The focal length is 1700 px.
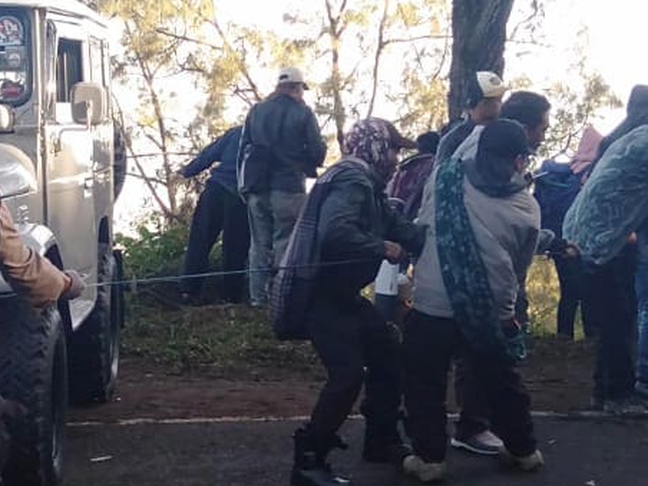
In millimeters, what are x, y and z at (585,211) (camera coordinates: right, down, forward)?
(1359, -161, 9182)

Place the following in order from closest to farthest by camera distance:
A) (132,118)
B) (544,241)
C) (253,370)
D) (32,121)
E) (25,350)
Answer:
(25,350), (32,121), (544,241), (253,370), (132,118)

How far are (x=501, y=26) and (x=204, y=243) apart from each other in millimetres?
3109

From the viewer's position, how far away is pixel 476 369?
7673 millimetres

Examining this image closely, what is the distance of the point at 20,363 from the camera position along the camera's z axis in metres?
6.49

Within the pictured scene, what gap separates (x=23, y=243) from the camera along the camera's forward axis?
5.31 m

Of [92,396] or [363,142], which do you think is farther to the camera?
[92,396]

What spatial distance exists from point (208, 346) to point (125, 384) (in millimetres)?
1254

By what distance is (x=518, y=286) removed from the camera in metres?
7.56

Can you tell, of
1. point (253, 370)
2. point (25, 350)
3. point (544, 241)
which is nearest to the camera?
point (25, 350)

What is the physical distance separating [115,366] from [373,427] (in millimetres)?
2842

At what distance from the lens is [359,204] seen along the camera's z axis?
720 cm

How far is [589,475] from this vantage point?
25.7 feet

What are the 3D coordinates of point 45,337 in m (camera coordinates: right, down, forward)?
(-1.11, 0.38, 6.69)

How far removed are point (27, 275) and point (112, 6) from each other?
2020cm

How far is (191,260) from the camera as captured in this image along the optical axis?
545 inches

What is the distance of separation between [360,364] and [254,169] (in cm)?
477

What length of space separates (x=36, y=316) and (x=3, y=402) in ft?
3.62

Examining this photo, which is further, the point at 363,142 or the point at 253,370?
the point at 253,370

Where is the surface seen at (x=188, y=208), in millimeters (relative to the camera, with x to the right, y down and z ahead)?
(-1441, -367, 17993)

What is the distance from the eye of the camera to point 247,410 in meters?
9.73

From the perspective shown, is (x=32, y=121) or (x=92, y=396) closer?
(x=32, y=121)

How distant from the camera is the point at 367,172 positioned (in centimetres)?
733
